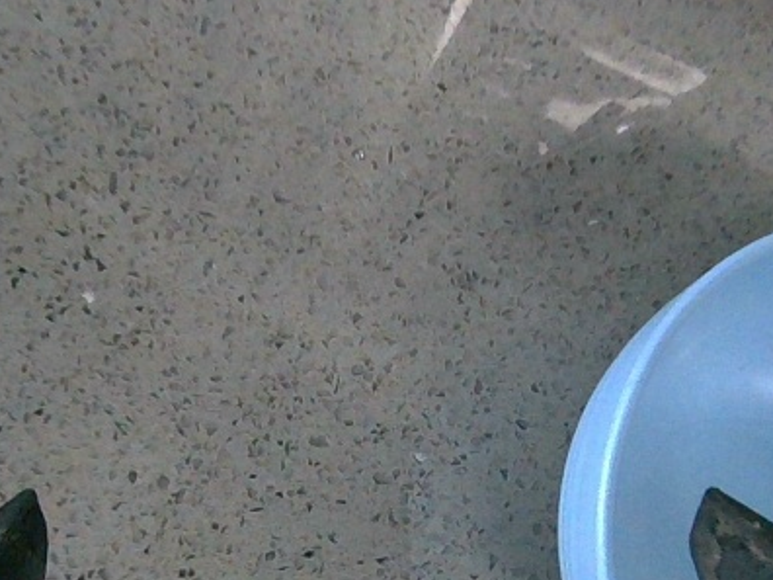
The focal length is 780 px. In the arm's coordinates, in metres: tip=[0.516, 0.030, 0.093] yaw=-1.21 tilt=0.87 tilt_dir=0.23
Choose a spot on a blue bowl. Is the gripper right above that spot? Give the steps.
Blue bowl: at (766, 389)
Going straight down, the gripper lands at: (263, 564)
Error right in the picture ≈ 0.126 m
Error up in the picture ≈ 0.046 m
Picture right, in the arm's axes = (cos(yaw), sin(yaw)) = (cos(-1.21), sin(-1.21)) = (0.353, -0.936)
Picture up, in the arm's axes = (-sin(yaw), cos(yaw)) = (0.936, 0.353)
Move = error right × picture right + error up × picture up = 0.126 × (0.353, -0.936) + 0.046 × (0.936, 0.353) = (0.088, -0.102) m
Target = tip + move = (0.516, 0.030) + (0.088, -0.102) = (0.604, -0.072) m
Distance to move = √(0.088² + (-0.102)²) = 0.135 m
Lined up (within 0.02 m)? 0.135 ≥ 0.02, so no
